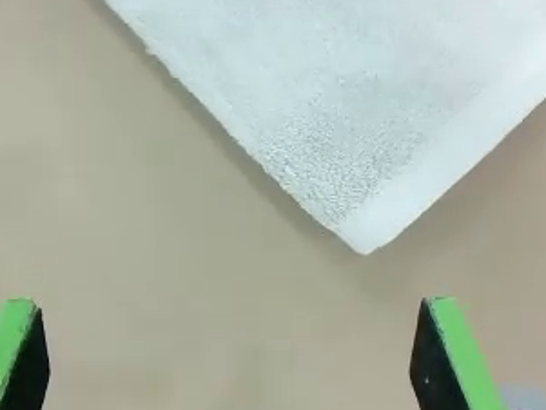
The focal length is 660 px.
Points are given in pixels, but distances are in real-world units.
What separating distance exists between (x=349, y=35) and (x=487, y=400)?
190 mm

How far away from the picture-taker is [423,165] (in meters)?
0.282

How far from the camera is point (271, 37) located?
0.889 ft

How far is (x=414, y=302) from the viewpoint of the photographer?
302mm

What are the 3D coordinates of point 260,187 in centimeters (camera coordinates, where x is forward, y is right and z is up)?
(29.1, -0.6, 0.8)

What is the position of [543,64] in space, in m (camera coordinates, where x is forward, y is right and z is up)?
(0.266, 0.119, 0.059)

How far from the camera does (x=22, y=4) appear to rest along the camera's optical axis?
0.898 ft

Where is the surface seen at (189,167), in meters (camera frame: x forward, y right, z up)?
(0.291, -0.037, 0.016)

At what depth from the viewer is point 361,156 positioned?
28.3cm

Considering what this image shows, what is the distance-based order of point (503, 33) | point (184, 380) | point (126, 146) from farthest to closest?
point (184, 380)
point (126, 146)
point (503, 33)

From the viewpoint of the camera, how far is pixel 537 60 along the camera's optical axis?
26.5 centimetres

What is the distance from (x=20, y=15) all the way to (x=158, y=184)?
10.1 centimetres

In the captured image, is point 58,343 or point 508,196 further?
point 58,343

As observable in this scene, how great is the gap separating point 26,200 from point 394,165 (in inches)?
6.81

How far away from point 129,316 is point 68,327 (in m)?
0.035

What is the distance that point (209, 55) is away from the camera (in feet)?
0.901

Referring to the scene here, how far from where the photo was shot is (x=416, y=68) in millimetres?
270

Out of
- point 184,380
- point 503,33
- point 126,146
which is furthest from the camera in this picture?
point 184,380

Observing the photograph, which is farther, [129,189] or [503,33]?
[129,189]

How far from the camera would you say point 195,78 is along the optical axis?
0.278 meters

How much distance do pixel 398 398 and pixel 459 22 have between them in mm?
181

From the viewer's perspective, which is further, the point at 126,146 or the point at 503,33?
the point at 126,146

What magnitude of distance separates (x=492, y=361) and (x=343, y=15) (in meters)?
0.180
